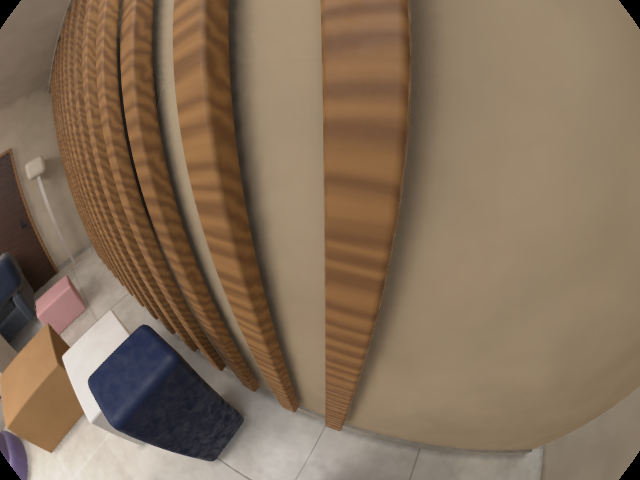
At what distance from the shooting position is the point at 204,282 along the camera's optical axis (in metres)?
0.686

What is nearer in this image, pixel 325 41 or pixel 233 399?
pixel 325 41

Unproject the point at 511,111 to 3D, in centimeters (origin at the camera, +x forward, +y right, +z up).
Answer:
(17.7, 22.8, 15.3)

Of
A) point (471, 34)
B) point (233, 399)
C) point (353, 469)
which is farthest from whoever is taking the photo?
point (233, 399)

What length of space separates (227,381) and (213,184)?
4.938 feet

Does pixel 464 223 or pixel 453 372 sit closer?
pixel 464 223

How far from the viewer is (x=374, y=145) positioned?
0.214 metres

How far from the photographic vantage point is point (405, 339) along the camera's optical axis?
1.468 ft

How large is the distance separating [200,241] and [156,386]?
513 mm

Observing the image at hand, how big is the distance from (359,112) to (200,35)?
270mm

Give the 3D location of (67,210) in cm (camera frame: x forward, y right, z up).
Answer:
(218.4, -426.7, 49.9)

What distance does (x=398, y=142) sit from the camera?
0.202 meters

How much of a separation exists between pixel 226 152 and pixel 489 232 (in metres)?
0.418

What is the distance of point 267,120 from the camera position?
326 millimetres

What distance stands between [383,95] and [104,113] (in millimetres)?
810

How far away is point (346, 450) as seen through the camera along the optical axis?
925 mm

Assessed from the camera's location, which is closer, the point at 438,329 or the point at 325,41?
the point at 325,41

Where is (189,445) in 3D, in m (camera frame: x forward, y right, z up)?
(0.621, -0.585, -0.922)

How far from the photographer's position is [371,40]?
0.510 ft

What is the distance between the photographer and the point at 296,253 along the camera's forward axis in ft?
1.472

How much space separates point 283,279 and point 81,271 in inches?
155.53

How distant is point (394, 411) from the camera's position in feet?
2.259

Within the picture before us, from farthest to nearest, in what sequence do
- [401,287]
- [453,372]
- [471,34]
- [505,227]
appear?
1. [453,372]
2. [401,287]
3. [505,227]
4. [471,34]
